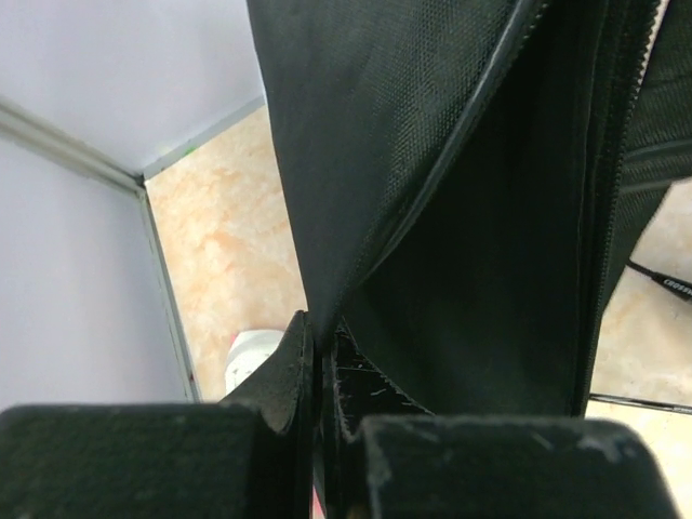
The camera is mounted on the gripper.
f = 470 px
Q1. Verify: the surface at <322, 337> has smaller depth from the camera than the surface at <383, 385>.
A1. no

Q2. how about the surface at <651, 290>, is it farther than 0.2 metres from the camera
A2. yes

Q3. Is the surface at <42, 155> out past 1.2 metres from the camera?
A3. no

Q4. Need the farther of the surface at <483, 40> and the surface at <238, 173> from the camera.
A4. It would be the surface at <238, 173>.

Q5. how far away is the surface at <16, 25> from the camera in this shot
A5. Estimated at 0.475 metres.

Q6. Quick check: how far is the surface at <651, 290> from the surface at <42, 155>?
A6. About 0.729 metres, straight-line.

Q7. For the log: distance between the surface at <322, 337> and the surface at <383, 385>?
A7. About 0.027 metres.

